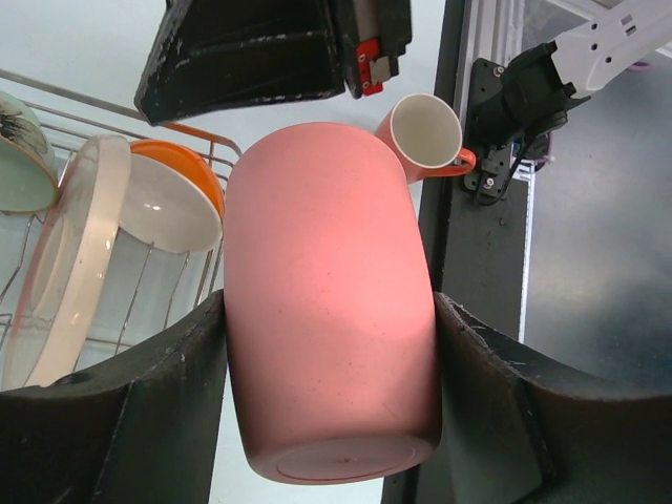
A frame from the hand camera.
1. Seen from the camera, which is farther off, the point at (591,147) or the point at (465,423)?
It would be the point at (591,147).
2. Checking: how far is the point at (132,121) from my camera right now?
Somewhere near 16.9 in.
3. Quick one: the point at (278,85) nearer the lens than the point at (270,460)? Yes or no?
no
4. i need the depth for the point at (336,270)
It's about 4.5 in away.
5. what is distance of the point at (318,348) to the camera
The camera is 4.1 in from the point at (318,348).
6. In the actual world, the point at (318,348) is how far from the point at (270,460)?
I get 1.3 in.
